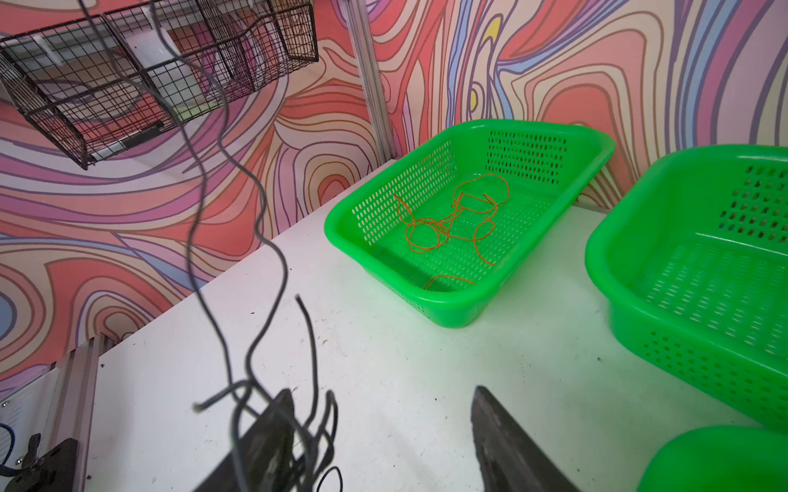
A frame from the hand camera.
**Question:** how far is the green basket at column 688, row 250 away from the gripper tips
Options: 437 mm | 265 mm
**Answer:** 437 mm

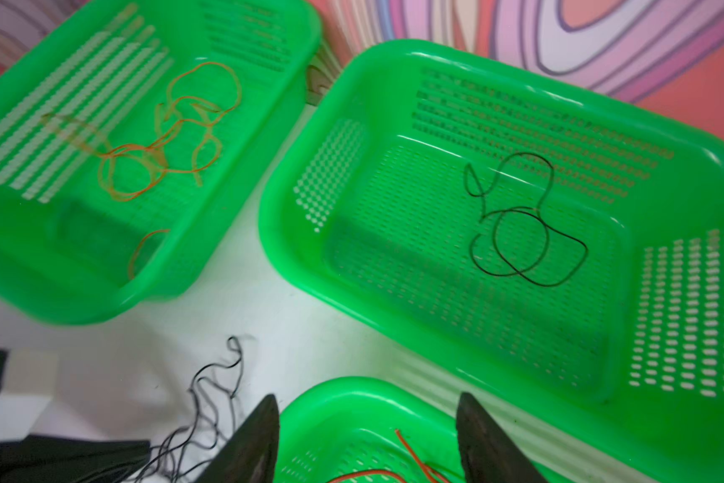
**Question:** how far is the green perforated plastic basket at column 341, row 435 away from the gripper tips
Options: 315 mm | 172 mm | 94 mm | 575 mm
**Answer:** 172 mm

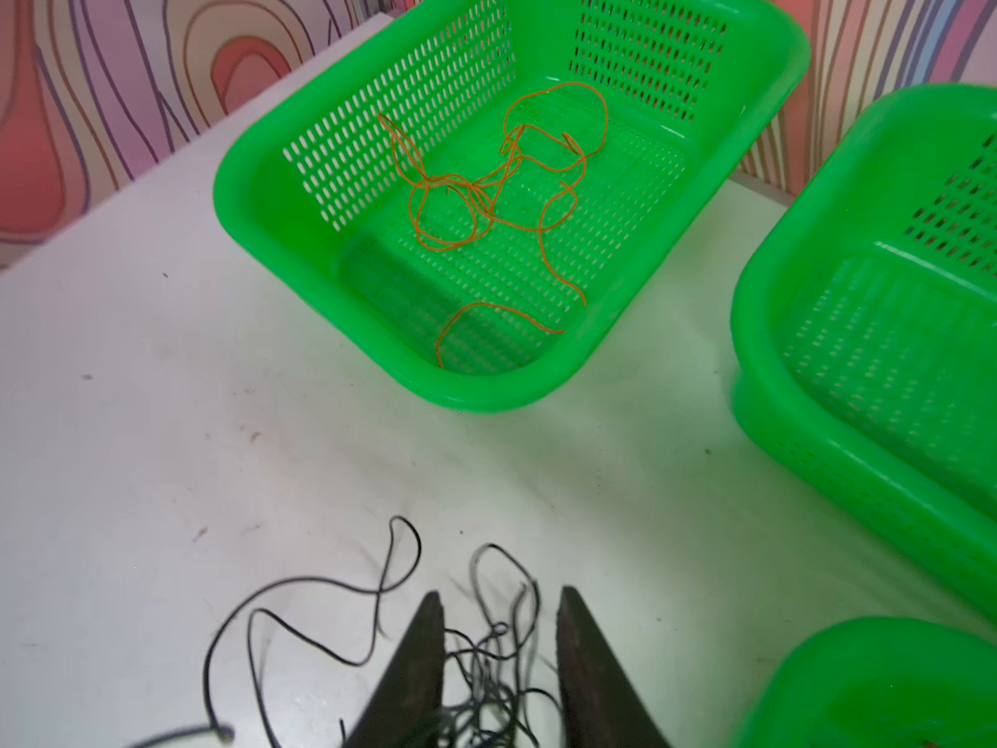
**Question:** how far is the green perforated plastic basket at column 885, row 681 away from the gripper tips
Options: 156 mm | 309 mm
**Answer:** 156 mm

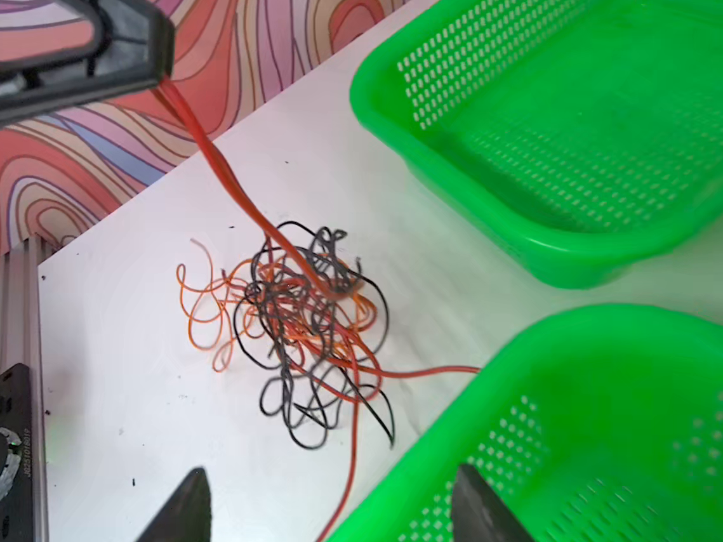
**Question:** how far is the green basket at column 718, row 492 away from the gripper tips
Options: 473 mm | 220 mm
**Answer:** 220 mm

